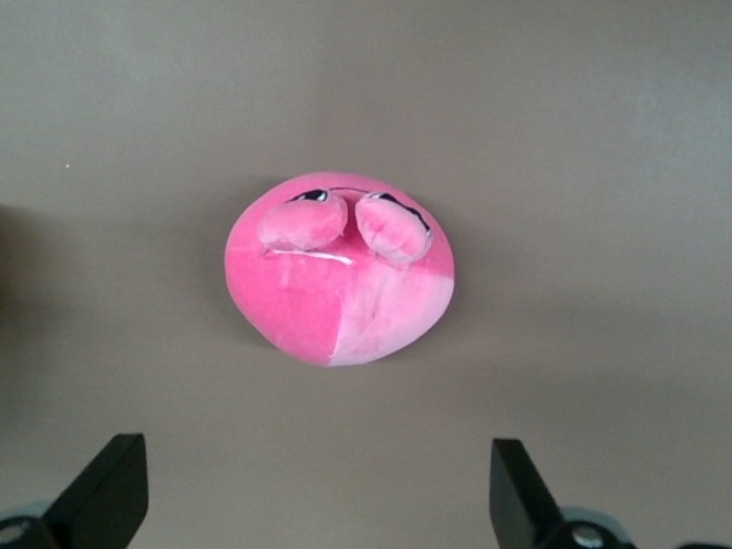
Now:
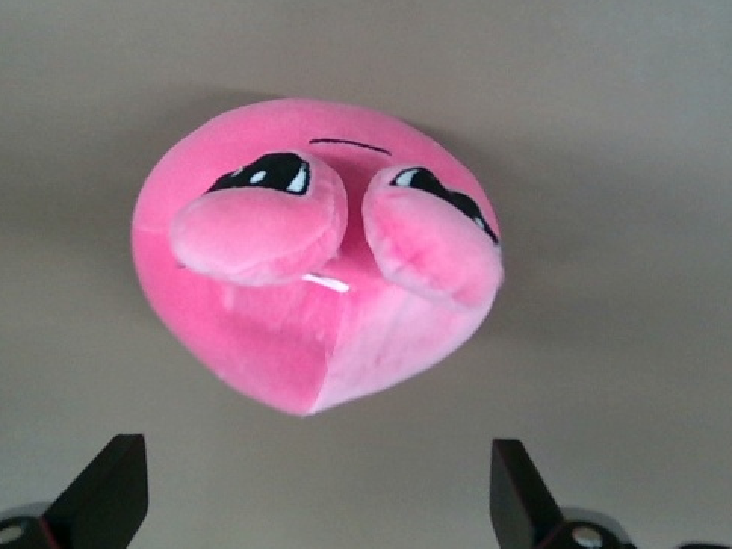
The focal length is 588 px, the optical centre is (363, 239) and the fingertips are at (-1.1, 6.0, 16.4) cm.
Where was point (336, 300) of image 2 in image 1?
[345, 269]
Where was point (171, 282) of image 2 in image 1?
[250, 276]
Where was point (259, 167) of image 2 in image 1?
[301, 195]
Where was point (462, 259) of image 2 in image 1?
[403, 227]
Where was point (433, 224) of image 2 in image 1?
[389, 211]
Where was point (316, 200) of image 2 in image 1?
[330, 203]
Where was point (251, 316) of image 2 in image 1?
[298, 288]
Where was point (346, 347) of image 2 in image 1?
[352, 298]
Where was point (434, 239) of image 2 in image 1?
[389, 218]
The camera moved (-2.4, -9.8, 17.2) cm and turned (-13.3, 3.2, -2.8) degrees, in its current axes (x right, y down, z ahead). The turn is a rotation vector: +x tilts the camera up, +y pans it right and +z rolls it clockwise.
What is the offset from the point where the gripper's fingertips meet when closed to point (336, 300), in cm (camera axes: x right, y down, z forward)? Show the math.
In image 1: (345, 269)
Lens distortion: small
With the camera's turn undone = (345, 269) rotated by (13.3, -3.2, 2.8) degrees = (313, 129)
Disparity in y = 129 − 300 = -171 px
Pixels from centre = 129 − 239 = -110 px
Depth = (focal length × move down − pixels from centre × move ahead) / disparity = (588 × (-9.8) − (-110) × 17.2) / (-171) = (-5762.4 − (-1892)) / (-171) = -3870.4 / (-171) = 22.6 cm
Right of the camera = (x − centre x) × depth / focal length = (336 − 363) × 22.6 / 588 = -1.0 cm
Down from the camera = (y − centre y) × depth / focal length = (300 − 239) × 22.6 / 588 = 2.3 cm
Offset = (right, down, depth) − fingertips = (-1.0, 2.3, 22.6) − (-1.1, 6.0, 16.4) = (0.1, -3.7, 6.2) cm
Would closing now pinch that exact spot? no
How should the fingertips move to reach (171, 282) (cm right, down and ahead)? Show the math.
In image 1: (250, 276)
Lens distortion: small
With the camera's turn undone = (250, 276) rotated by (13.3, -3.2, 2.8) degrees = (215, 132)
Disparity in y = 132 − 282 = -150 px
Pixels from centre = 132 − 239 = -107 px
Depth = (focal length × move down − pixels from centre × move ahead) / disparity = (588 × (-9.8) − (-107) × 17.2) / (-150) = (-5762.4 − (-1840.4)) / (-150) = -3922 / (-150) = 26.1 cm
Right of the camera = (x − centre x) × depth / focal length = (171 − 363) × 26.1 / 588 = -8.5 cm
Down from the camera = (y − centre y) × depth / focal length = (282 − 239) × 26.1 / 588 = 1.9 cm
Offset = (right, down, depth) − fingertips = (-8.5, 1.9, 26.1) − (-1.1, 6.0, 16.4) = (-7.4, -4.1, 9.7) cm
Would closing now pinch that exact spot? no
